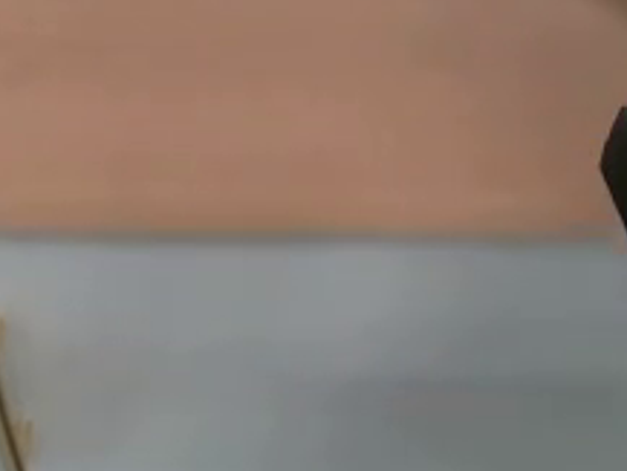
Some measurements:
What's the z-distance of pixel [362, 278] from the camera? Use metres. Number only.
0.374

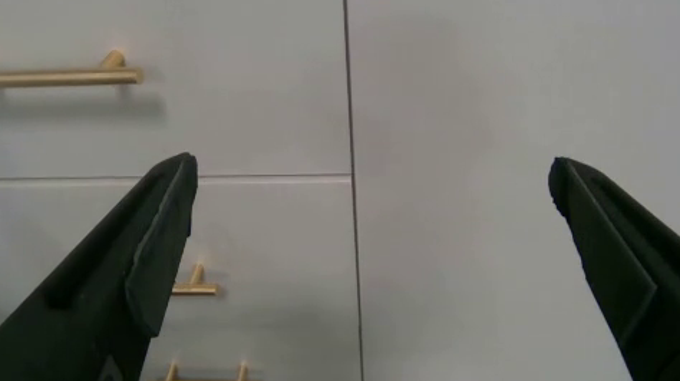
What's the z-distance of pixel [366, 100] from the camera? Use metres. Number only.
0.270

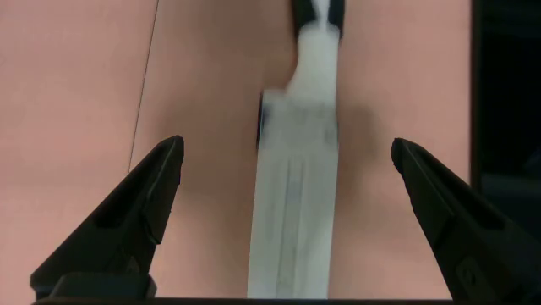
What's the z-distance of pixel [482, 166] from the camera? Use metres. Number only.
0.159

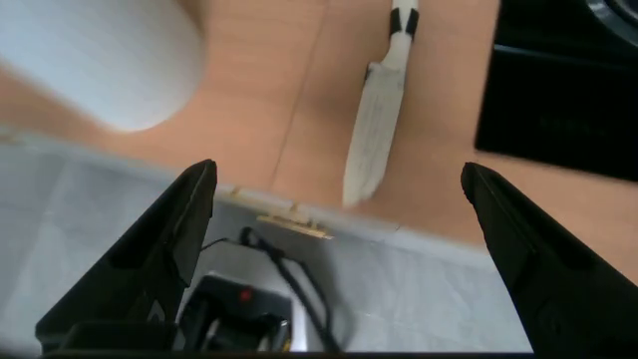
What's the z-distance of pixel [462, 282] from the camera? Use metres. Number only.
0.984

